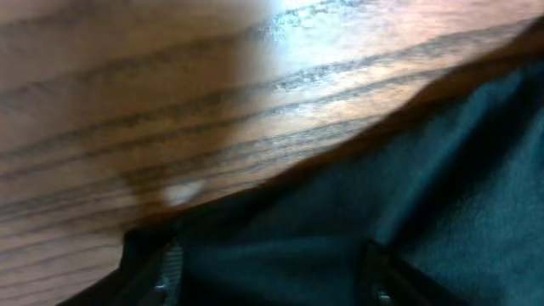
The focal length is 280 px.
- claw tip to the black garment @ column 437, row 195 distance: 61 mm.
